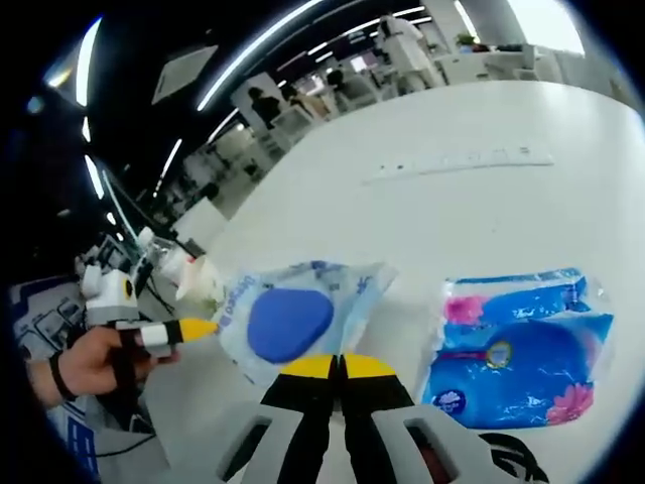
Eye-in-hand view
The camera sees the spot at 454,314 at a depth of 12.7cm.
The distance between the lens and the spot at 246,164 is 358.9cm.
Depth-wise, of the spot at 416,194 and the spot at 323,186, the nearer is the spot at 416,194.
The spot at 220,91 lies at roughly 296.3cm from the camera.
